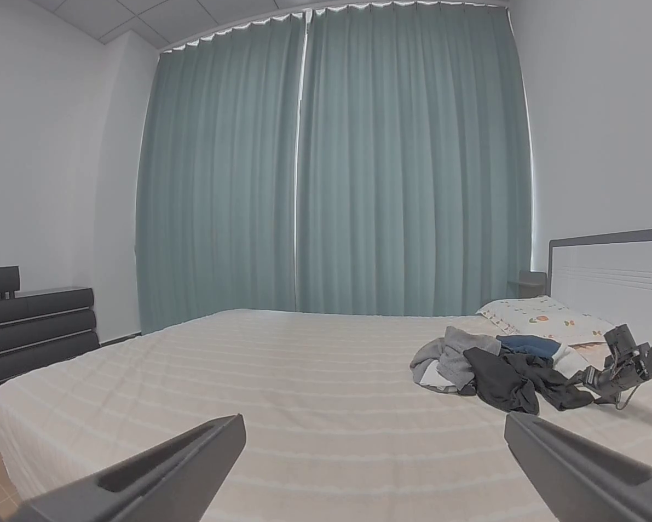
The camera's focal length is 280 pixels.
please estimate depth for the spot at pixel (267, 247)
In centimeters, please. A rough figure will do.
214 cm.

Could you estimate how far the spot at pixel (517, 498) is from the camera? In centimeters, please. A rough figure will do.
About 26 cm from the camera.

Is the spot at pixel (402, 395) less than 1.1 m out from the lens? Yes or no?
yes

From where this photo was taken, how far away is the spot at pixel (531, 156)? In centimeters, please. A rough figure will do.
About 164 cm from the camera.

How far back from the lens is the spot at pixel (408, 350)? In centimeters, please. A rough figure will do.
It's roughly 97 cm from the lens.

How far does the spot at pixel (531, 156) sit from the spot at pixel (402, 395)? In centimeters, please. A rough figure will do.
Around 195 cm, point to point.

